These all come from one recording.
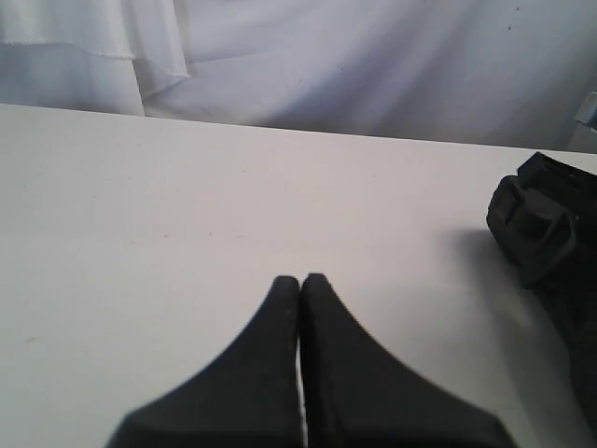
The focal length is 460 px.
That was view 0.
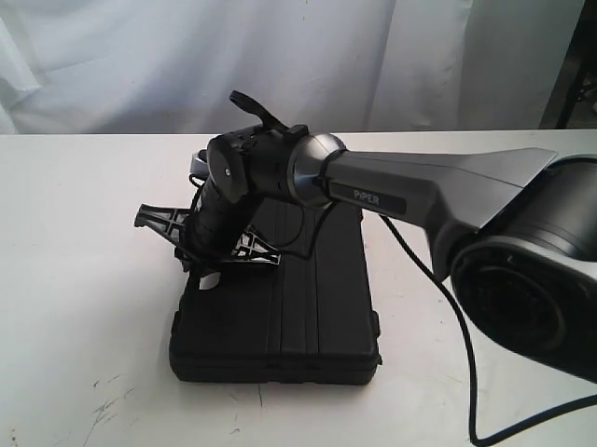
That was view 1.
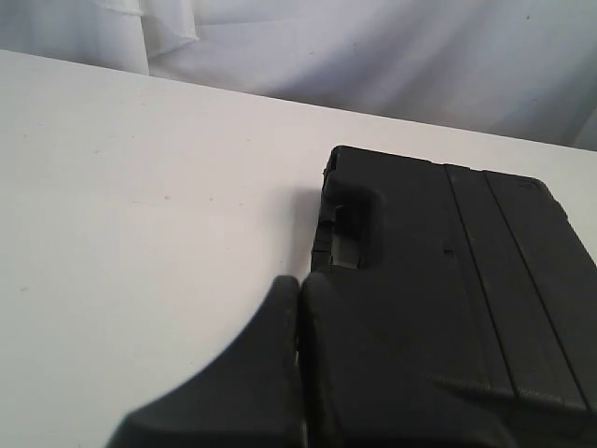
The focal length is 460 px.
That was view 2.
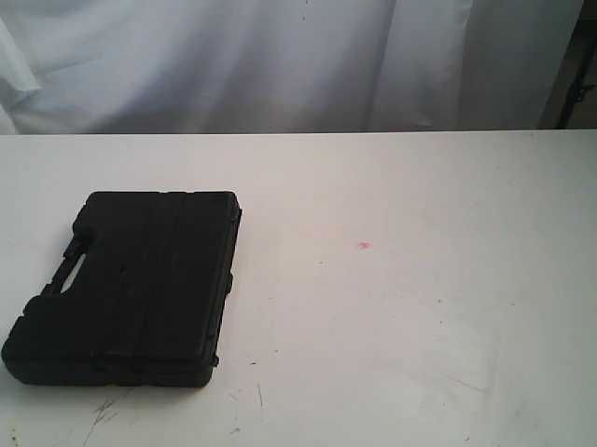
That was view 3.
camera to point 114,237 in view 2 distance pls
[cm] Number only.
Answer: 39.4
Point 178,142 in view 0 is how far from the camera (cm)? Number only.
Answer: 63.3
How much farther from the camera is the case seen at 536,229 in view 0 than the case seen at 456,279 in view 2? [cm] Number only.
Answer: 7.9
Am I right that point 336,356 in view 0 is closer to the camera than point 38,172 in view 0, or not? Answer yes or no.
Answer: yes
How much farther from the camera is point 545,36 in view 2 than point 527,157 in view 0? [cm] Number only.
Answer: 11.7
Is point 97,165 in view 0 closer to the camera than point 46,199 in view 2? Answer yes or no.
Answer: no
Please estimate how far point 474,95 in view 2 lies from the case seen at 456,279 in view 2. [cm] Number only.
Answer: 61.8
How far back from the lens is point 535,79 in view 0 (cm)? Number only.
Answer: 80.8
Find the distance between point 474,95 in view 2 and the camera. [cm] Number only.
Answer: 83.8
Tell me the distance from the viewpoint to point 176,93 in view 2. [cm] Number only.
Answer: 65.3
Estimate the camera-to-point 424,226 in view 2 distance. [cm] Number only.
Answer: 35.8
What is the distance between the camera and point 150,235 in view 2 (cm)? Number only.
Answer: 40.2
